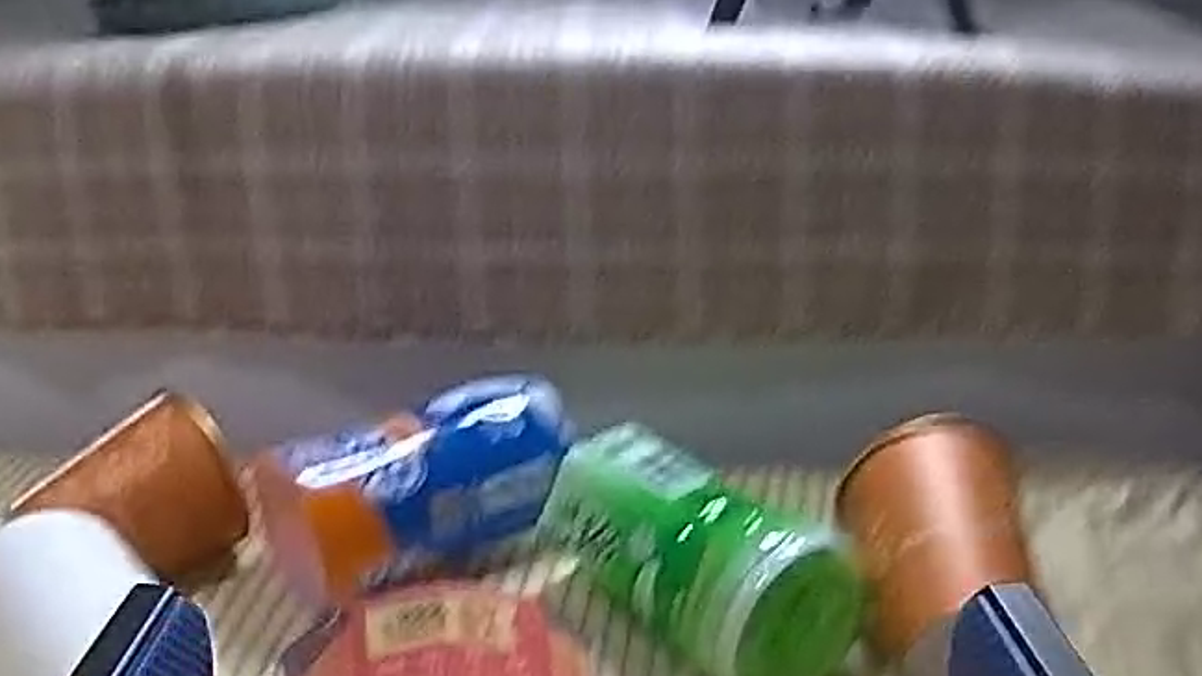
In this image, is the green tea bottle narrower than 98 mm? Yes.
Along the viewing direction, how far away is the green tea bottle? 344 mm.
